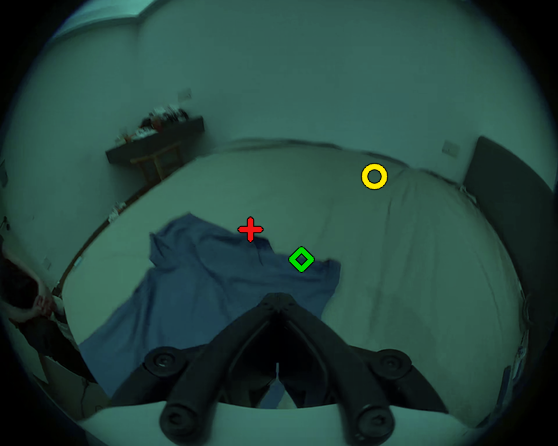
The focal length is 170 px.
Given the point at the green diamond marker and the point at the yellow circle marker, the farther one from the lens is the point at the yellow circle marker.
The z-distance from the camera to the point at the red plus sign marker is 42.3 cm.
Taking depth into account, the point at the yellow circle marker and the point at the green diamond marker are 60.5 cm apart.
